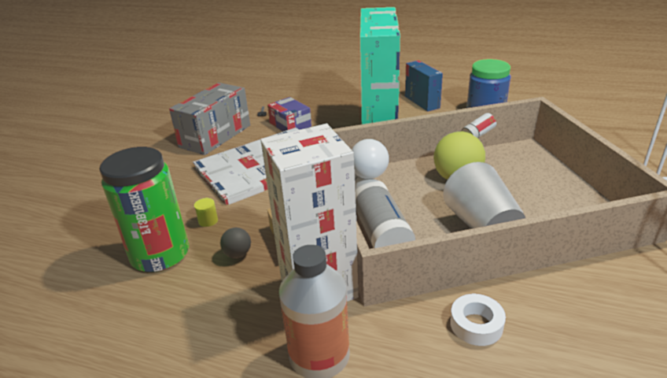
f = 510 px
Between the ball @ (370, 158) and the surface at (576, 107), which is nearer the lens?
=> ball @ (370, 158)
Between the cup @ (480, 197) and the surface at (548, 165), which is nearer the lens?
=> cup @ (480, 197)
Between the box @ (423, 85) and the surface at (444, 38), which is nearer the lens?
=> box @ (423, 85)
